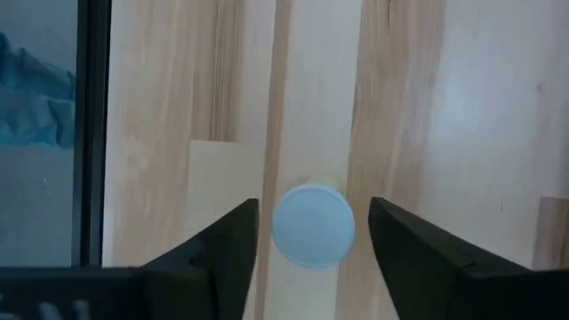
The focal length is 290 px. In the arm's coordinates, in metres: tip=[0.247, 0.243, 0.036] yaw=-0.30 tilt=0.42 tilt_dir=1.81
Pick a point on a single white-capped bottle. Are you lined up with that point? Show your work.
Single white-capped bottle: at (311, 226)
Where the gripper would land: (318, 210)
Offset right in the image ≈ 0.001 m
Offset up in the image ≈ -0.002 m
Image right, in the arm's axes = (cos(yaw), sin(yaw)) = (cos(-0.30), sin(-0.30)) = (0.955, -0.296)
Image up, in the arm's axes = (-sin(yaw), cos(yaw)) = (0.296, 0.955)
Move = offset right × image right + offset up × image up = 0.001 × (0.955, -0.296) + (-0.002) × (0.296, 0.955) = (0.000, -0.002) m
Target = tip + move = (0.247, 0.243) + (0.000, -0.002) = (0.247, 0.241) m
Distance to move = √(0.000² + (-0.002)²) = 0.002 m
Lined up (within 0.02 m)? 0.002 < 0.02, so yes
